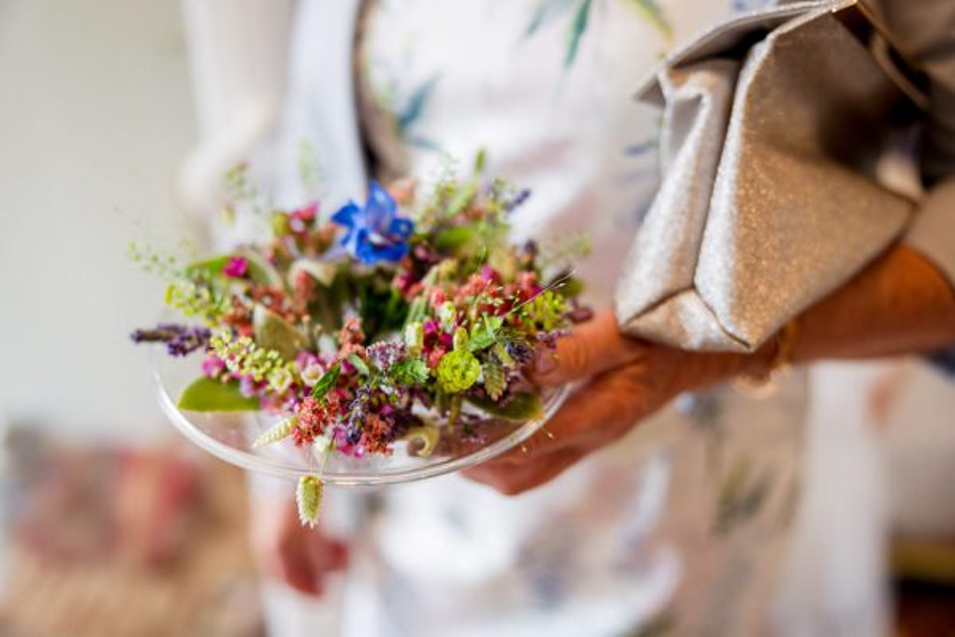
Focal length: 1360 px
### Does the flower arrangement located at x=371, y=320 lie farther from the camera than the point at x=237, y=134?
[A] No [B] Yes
[A] No

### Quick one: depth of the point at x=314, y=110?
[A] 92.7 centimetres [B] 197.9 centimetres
[A] 92.7 centimetres

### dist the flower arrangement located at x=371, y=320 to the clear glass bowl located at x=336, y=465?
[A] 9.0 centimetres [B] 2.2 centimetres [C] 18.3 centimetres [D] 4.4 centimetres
[A] 9.0 centimetres

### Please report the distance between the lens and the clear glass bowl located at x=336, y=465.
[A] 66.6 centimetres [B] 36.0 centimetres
[A] 66.6 centimetres

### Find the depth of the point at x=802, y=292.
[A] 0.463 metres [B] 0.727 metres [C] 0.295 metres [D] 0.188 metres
[B] 0.727 metres

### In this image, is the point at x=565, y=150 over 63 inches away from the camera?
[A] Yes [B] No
[B] No

